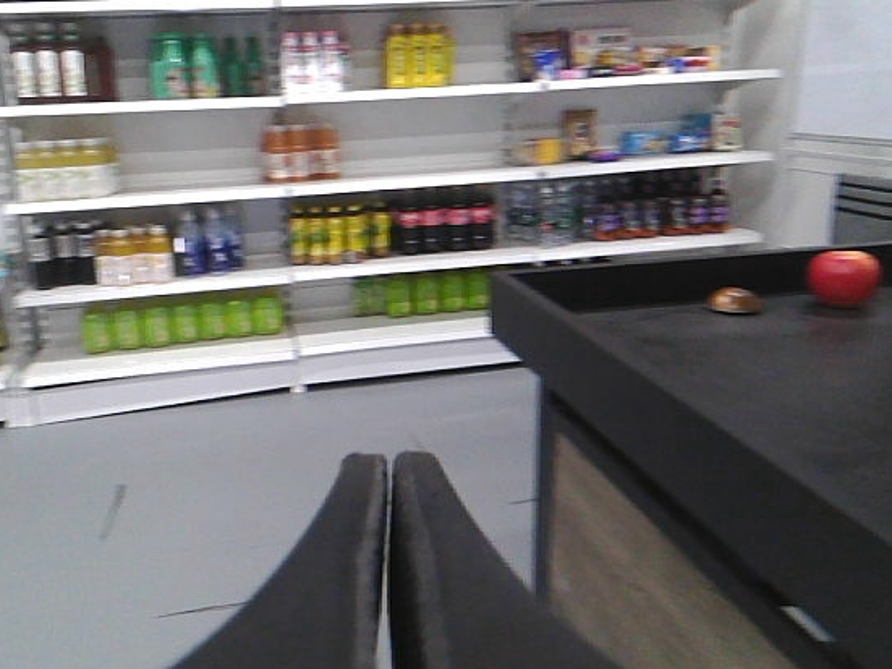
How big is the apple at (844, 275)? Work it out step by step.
True size ≈ 8.5 cm
Endpoints: (844, 250), (844, 306)
Size in pixels = 306 - 250 = 56 px
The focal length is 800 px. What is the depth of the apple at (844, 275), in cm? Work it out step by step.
Distance from the camera = focal length × true size / size in pixels = 800 × 8.5 / 56 = 121.4 cm
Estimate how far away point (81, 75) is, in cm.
252.5
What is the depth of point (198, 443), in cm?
243.8
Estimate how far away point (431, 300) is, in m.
3.11
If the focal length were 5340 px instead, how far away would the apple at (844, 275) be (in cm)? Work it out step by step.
Distance from the camera = focal length × true size / size in pixels = 5340 × 8.5 / 56 = 810.5 cm
